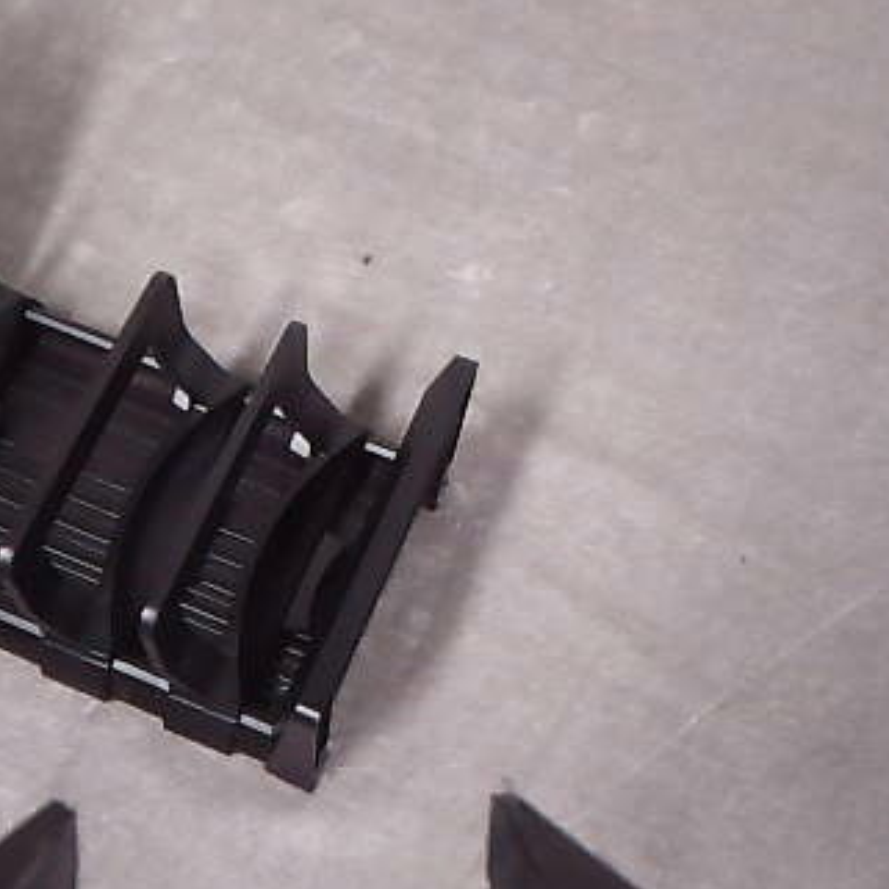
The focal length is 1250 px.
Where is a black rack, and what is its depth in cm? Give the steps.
Position in the image: (150, 524)
Opposite edges: (10, 646), (166, 276)
Size in pixels = sqrt((166 - 10)^2 + (646 - 276)^2) = 402 px
True size ≈ 12.3 cm
Depth = focal length * true size / size in pixels = 1250 * 12.3 / 402 = 38.2 cm
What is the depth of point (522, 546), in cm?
41.5
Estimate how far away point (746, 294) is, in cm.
45.2
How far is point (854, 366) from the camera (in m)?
0.440
